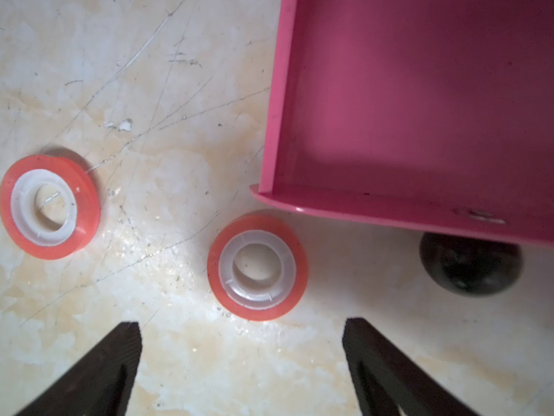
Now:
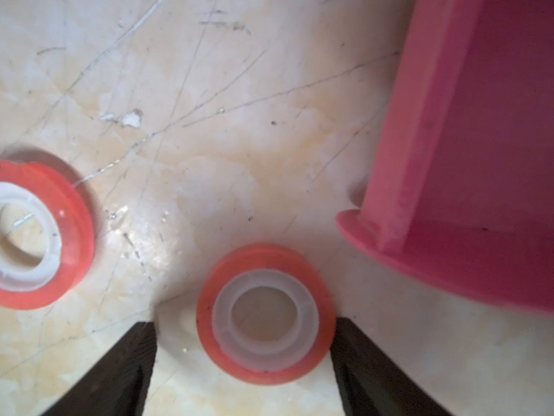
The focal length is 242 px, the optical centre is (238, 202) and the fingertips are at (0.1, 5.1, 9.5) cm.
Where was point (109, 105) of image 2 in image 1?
[111, 116]
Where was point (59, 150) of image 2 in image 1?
[77, 148]
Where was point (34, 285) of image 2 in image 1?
[58, 241]
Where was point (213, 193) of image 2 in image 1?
[180, 175]
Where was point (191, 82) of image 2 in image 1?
[163, 99]
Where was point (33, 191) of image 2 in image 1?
[59, 174]
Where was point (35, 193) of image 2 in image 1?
[61, 176]
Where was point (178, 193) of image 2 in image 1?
[156, 175]
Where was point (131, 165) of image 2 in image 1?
[125, 156]
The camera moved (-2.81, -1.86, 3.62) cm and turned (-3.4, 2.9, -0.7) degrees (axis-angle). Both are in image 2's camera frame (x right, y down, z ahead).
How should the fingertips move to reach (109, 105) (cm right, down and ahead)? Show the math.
In image 1: (111, 116)
Lens distortion: small
Without the rotation = (111, 116) rotated by (3.4, -2.9, 0.7) degrees = (93, 95)
Parallax in x = 93 − 109 = -16 px
Pixels from centre = 93 − 238 = -145 px
Depth = (focal length × move right − pixels from centre × move ahead) ÷ parallax = (242 × (-2.81) − (-145) × 3.62) ÷ (-16) = (-680.02 − (-524.9)) ÷ (-16) = -155.12 ÷ (-16) = 9.7 cm
Right of the camera ≈ -5.2 cm
Down from the camera ≈ -3.6 cm
Offset = (right, down, depth) − fingertips = (-5.2, -3.6, 9.7) − (0.1, 5.1, 9.5) = (-5.3, -8.7, 0.2) cm
Between the fingers? no
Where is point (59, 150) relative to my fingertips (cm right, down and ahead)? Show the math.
In image 1: (77, 148)
Lens distortion: small, but non-square pixels can throw off triangulation
Depth ≈ 9.2 cm
Right of the camera ≈ -6.8 cm
Down from the camera ≈ -1.8 cm
Offset = (right, down, depth) − fingertips = (-6.8, -1.8, 9.2) − (0.1, 5.1, 9.5) = (-6.9, -6.9, -0.3) cm
Between the fingers? no
